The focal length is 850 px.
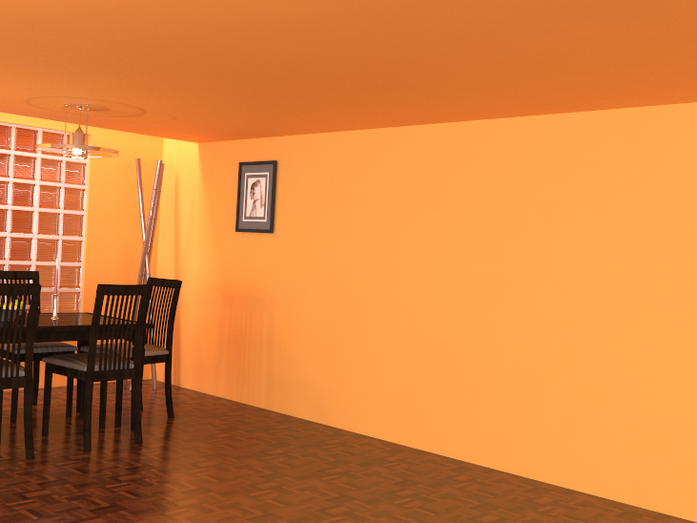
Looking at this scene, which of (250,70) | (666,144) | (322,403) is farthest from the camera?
(322,403)

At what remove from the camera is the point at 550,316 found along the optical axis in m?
3.97

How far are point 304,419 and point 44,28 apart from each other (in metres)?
2.95

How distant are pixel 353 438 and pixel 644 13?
2.93 m

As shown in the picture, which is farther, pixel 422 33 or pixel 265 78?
pixel 265 78

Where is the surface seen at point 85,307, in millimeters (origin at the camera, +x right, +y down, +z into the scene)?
(-1811, 319, 5756)

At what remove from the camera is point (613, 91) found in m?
3.40

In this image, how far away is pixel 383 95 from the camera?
12.3 ft

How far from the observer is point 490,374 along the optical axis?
419 centimetres

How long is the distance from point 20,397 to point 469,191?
304 cm

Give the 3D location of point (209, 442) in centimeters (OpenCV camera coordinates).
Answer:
(-72, 93, 433)

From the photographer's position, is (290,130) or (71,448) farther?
(290,130)

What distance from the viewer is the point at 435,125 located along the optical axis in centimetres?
446

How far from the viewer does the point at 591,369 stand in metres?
3.83

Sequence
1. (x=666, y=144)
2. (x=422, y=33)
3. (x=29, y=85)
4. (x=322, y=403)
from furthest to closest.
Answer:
(x=322, y=403)
(x=29, y=85)
(x=666, y=144)
(x=422, y=33)

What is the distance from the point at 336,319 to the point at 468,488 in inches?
56.9

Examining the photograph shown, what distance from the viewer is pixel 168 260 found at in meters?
6.07

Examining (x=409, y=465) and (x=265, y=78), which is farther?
(x=409, y=465)

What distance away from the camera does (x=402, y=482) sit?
3.81 m

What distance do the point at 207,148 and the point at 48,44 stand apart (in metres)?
2.76

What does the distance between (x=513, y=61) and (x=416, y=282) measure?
176 cm

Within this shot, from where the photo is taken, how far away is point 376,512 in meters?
3.35

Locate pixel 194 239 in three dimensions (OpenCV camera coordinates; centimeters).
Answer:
(-107, -16, 586)
